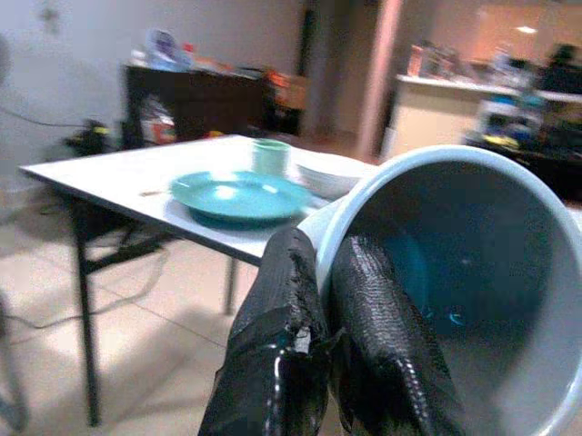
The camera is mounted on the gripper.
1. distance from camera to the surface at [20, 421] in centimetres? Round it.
approximately 87 cm
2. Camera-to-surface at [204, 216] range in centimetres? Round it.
approximately 56 cm
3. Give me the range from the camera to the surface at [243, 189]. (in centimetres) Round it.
approximately 66 cm
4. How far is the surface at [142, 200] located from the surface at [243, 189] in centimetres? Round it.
approximately 17 cm
